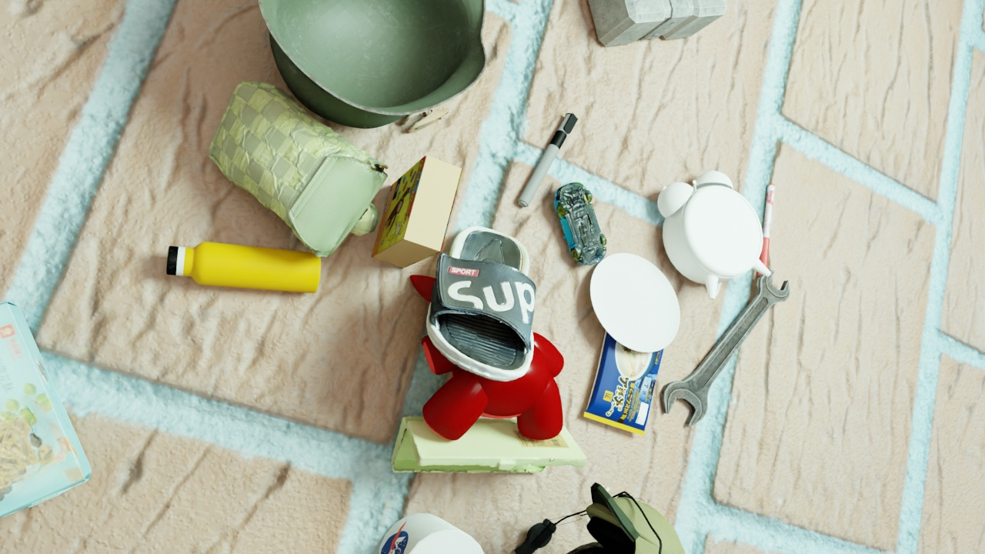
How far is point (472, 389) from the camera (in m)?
0.71
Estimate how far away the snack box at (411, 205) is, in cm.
74.7
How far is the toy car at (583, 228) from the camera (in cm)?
88.1
